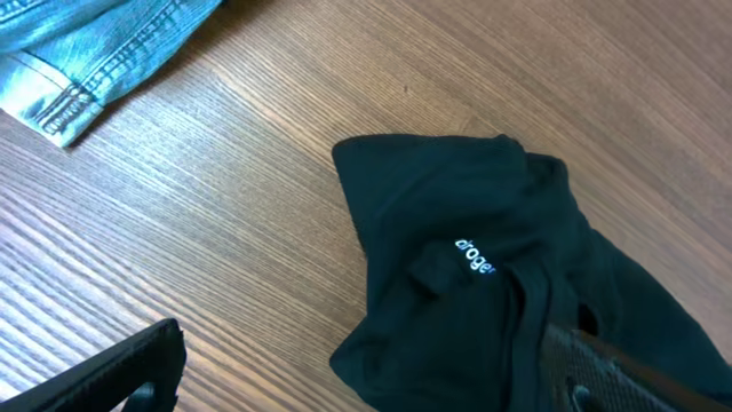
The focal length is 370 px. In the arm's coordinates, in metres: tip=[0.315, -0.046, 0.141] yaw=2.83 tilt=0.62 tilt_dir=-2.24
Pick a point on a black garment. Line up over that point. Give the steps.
Black garment: pixel (438, 353)
Where the gripper would land: (308, 286)
Gap right in the image ≈ 0.076 m
Gap up in the image ≈ -0.037 m
Image right, in the arm's axes = (cos(yaw), sin(yaw)) = (cos(2.83), sin(2.83)) = (-0.952, 0.307)
Image up, in the arm's axes = (-sin(yaw), cos(yaw)) = (-0.307, -0.952)
Move = gap right * image right + gap up * image up = 0.076 * (-0.952, 0.307) + (-0.037) * (-0.307, -0.952) = (-0.061, 0.059) m
Target = tip + move = (0.315, -0.046) + (-0.061, 0.059) = (0.254, 0.013) m
Length of the move = sqrt((-0.061)^2 + 0.059^2) = 0.085 m
Lined up already (within 0.02 m)? 0.085 >= 0.02, so no
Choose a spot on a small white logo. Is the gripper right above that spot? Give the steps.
Small white logo: pixel (478, 264)
Where the gripper would land: (308, 286)
Gap right in the image ≈ 0.099 m
Gap up in the image ≈ 0.015 m
Image right, in the arm's axes = (cos(yaw), sin(yaw)) = (cos(2.83), sin(2.83)) = (-0.952, 0.307)
Image up, in the arm's axes = (-sin(yaw), cos(yaw)) = (-0.307, -0.952)
Move = gap right * image right + gap up * image up = 0.099 * (-0.952, 0.307) + 0.015 * (-0.307, -0.952) = (-0.099, 0.016) m
Target = tip + move = (0.315, -0.046) + (-0.099, 0.016) = (0.216, -0.030) m
Length of the move = sqrt((-0.099)^2 + 0.016^2) = 0.100 m
Lined up (within 0.02 m)? 0.100 >= 0.02, so no
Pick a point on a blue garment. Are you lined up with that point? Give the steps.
Blue garment: pixel (82, 46)
Where the gripper would land: (308, 286)
Gap right in the image ≈ -0.132 m
Gap up in the image ≈ 0.136 m
Image right, in the arm's axes = (cos(yaw), sin(yaw)) = (cos(2.83), sin(2.83)) = (-0.952, 0.307)
Image up, in the arm's axes = (-sin(yaw), cos(yaw)) = (-0.307, -0.952)
Move = gap right * image right + gap up * image up = -0.132 * (-0.952, 0.307) + 0.136 * (-0.307, -0.952) = (0.084, -0.170) m
Target = tip + move = (0.315, -0.046) + (0.084, -0.170) = (0.399, -0.216) m
Length of the move = sqrt(0.084^2 + (-0.170)^2) = 0.190 m
Lined up (within 0.02 m)? 0.190 >= 0.02, so no
